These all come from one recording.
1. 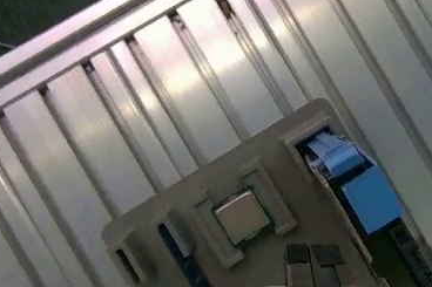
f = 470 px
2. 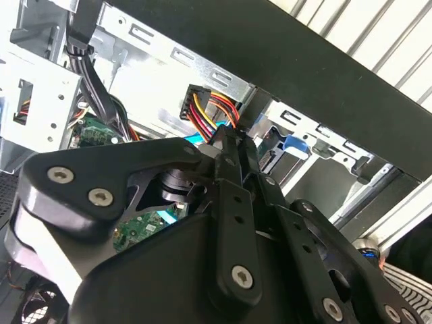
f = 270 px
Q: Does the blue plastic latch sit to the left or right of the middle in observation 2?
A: right
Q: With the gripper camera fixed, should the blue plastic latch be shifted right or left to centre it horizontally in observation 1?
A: left
